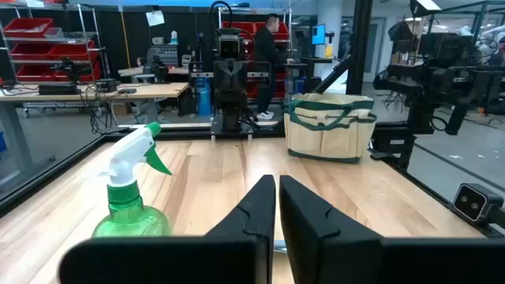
After mirroring the image top-to-bottom, is the green nozzle cap at pixel 155,128 on the right or left side? left
If the gripper closed right now aiming at the green nozzle cap at pixel 155,128, on which side of the gripper, from the camera's view, would the green nozzle cap at pixel 155,128 be left behind, right or left? left
